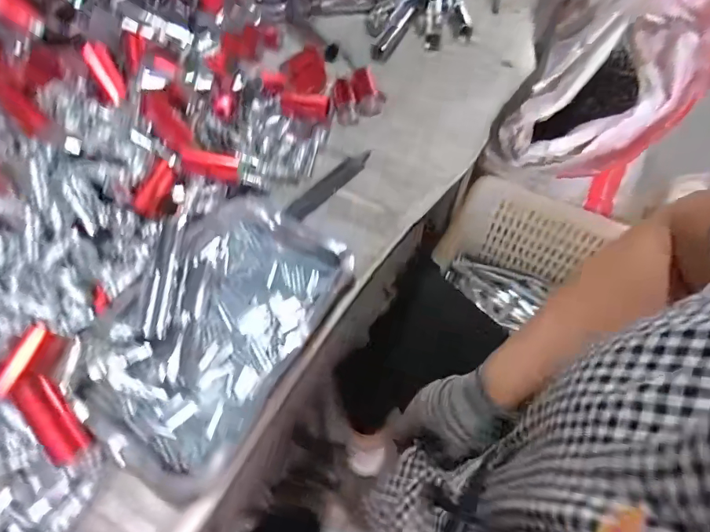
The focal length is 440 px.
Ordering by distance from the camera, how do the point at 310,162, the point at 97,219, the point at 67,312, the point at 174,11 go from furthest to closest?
the point at 174,11 → the point at 310,162 → the point at 97,219 → the point at 67,312

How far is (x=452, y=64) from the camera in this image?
65.8 cm

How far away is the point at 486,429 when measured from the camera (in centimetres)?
40.1

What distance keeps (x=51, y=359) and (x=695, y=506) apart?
0.479m

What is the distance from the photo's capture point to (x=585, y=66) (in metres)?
0.782

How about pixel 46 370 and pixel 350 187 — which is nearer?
pixel 46 370

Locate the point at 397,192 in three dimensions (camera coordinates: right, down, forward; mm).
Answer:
(49, -87, 523)

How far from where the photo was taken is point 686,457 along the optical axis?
0.528 ft

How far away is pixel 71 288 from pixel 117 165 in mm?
136

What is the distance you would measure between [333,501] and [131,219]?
616 millimetres

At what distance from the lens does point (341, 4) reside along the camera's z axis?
29.23 inches

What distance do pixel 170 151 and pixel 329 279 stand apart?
23.2 cm

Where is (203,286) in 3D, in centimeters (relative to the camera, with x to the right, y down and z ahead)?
(-15.2, 2.1, 43.4)

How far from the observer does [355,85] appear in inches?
23.88

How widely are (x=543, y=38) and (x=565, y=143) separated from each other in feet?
0.611

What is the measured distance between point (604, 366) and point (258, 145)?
0.460 meters

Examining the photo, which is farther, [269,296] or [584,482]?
[269,296]

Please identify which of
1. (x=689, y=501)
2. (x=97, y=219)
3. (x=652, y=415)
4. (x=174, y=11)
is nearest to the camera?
(x=689, y=501)

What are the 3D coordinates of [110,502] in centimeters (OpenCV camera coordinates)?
(-18.9, 18.3, 33.3)

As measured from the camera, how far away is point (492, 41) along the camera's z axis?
2.291ft

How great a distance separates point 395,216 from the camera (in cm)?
50.2

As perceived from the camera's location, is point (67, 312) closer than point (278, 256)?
Yes

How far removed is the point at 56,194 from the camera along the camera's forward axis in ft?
1.326
